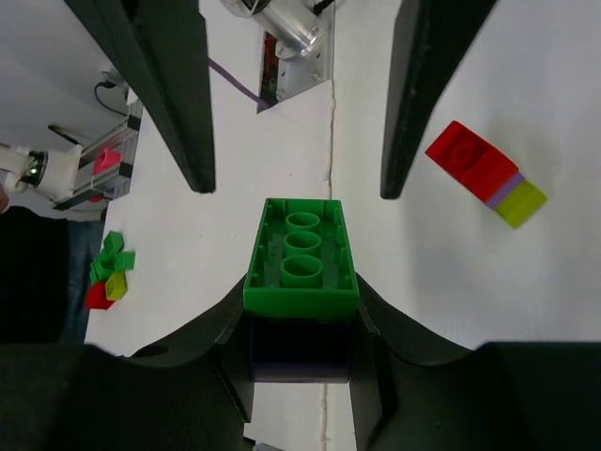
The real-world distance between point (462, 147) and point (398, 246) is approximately 111 millimeters.
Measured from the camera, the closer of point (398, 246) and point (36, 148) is point (398, 246).
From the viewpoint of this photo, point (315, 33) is 466 millimeters away.
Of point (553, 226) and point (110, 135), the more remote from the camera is point (110, 135).
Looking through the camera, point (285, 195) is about 447 millimeters away.
